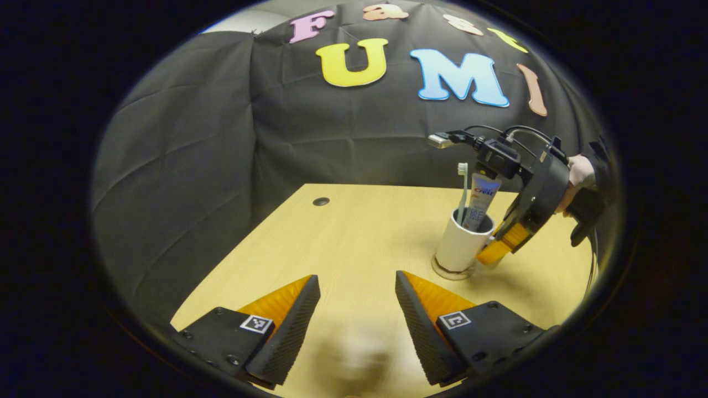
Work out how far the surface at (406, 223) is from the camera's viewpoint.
47 cm.
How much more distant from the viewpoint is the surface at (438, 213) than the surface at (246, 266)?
12 cm.
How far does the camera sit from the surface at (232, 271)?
35 cm.
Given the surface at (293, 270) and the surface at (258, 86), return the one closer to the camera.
The surface at (293, 270).
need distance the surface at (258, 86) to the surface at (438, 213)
118 cm.
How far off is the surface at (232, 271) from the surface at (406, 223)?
50 cm.
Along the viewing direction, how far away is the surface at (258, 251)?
42 cm.
